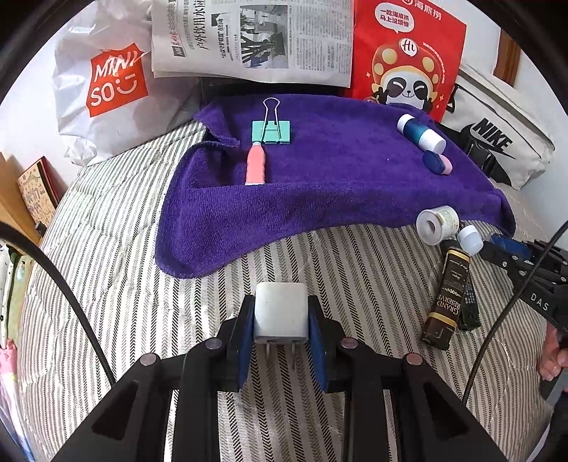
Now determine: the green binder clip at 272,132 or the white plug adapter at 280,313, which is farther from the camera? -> green binder clip
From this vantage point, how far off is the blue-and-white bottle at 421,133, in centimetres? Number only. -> 22.8
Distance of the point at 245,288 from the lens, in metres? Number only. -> 0.133
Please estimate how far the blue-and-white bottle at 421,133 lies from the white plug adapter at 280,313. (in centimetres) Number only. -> 30.1
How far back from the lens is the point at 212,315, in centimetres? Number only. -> 12.2
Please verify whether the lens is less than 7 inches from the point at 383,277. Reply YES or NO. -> YES.
